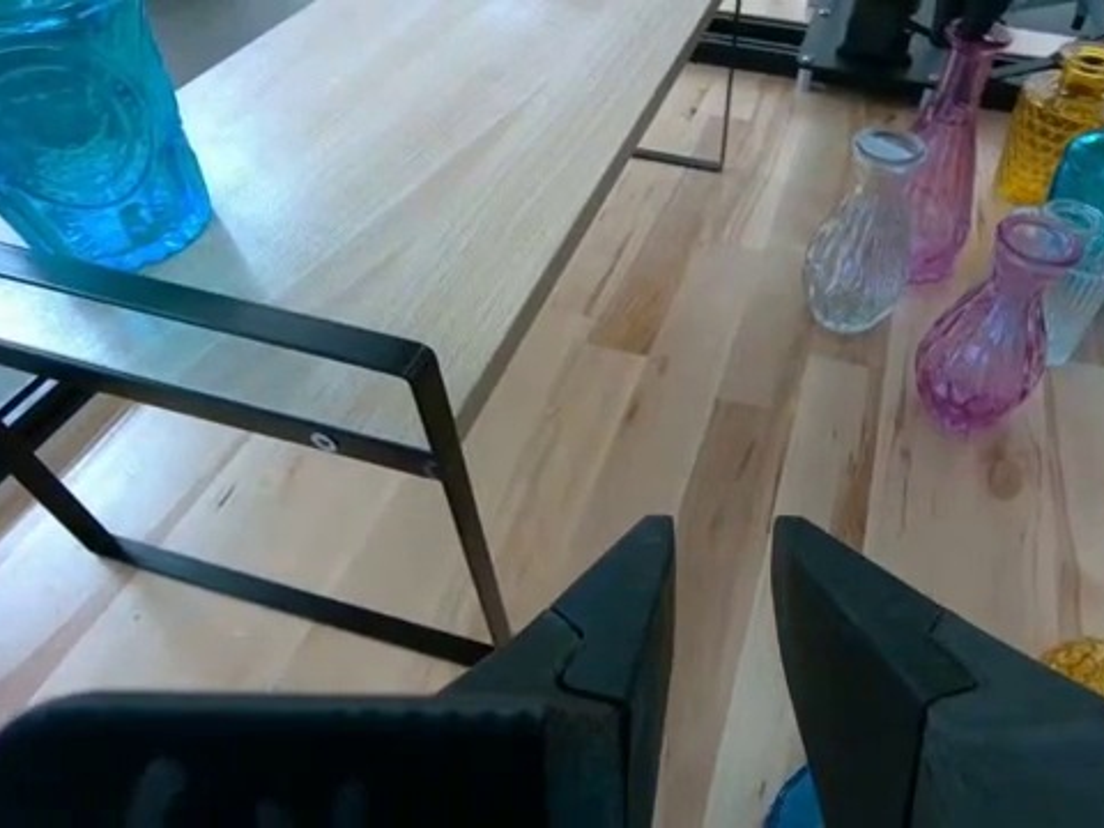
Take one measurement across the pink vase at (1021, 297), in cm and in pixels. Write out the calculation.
Real size ≈ 11.2 cm
Edge pixels: (940, 421), (1068, 228)
Size in the image = √((1068 − 940)² + (421 − 228)²) = 232 px
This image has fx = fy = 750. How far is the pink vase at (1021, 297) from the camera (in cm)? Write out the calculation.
Depth = focal length × real size ÷ size in the image = 750 × 11.2 ÷ 232 = 36.2 cm
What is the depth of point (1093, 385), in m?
0.426
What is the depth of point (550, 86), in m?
0.331
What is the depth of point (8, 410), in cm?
36.3
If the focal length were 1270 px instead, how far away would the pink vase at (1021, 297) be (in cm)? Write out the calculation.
Depth = focal length × real size ÷ size in the image = 1270 × 11.2 ÷ 232 = 61.3 cm
